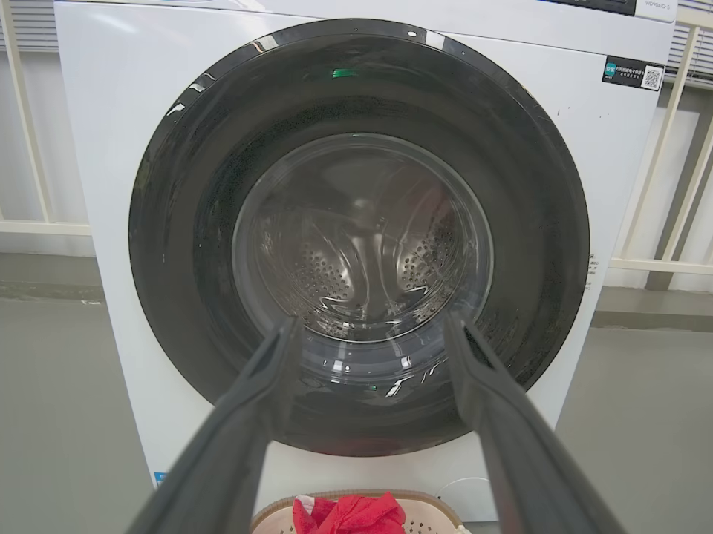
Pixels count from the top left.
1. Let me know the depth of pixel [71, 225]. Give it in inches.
Roughly 45.7 inches from the viewpoint.
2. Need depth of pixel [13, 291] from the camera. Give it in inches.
Close to 46.3 inches.
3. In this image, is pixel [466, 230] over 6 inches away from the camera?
yes
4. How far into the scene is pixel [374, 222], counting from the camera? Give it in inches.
The depth is 15.7 inches.
